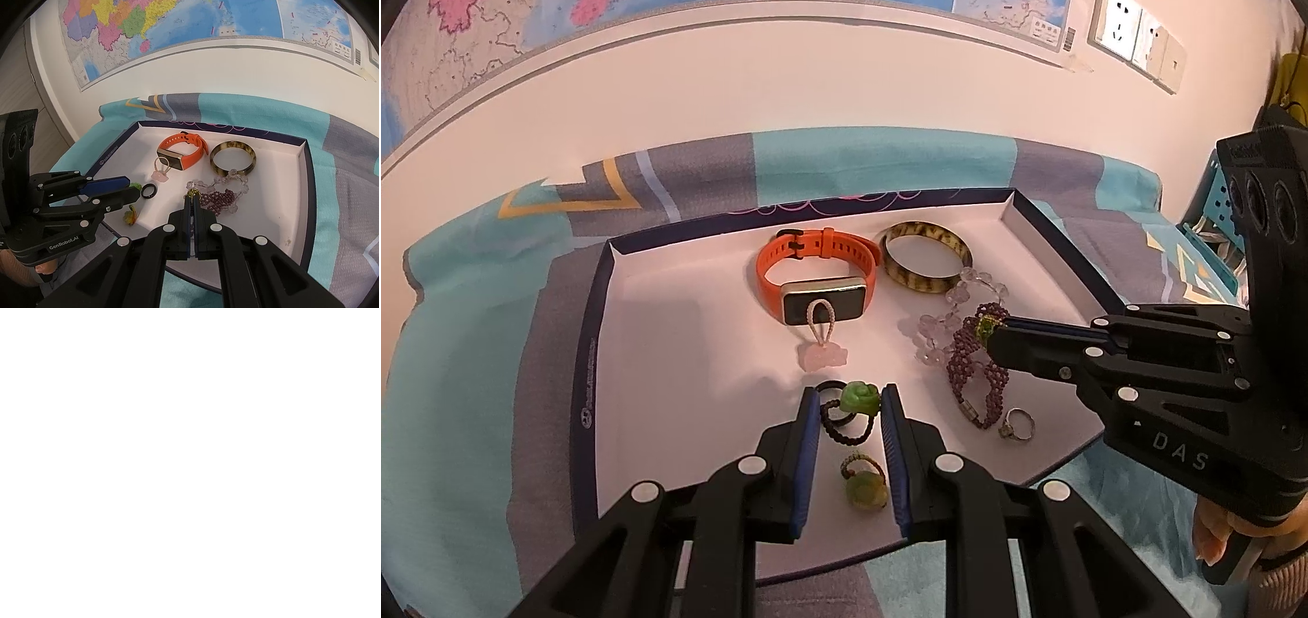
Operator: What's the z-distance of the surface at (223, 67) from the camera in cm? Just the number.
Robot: 21.2
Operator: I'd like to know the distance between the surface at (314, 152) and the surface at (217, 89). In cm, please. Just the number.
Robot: 20.7
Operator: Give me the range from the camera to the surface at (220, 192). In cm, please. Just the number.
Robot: 14.8
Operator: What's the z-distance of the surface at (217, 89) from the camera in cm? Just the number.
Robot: 25.2
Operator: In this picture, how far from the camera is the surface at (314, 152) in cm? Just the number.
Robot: 16.1
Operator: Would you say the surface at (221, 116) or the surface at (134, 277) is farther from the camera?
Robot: surface at (221, 116)
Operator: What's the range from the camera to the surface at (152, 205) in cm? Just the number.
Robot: 16.7
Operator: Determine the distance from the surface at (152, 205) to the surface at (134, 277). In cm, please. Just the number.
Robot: 12.7
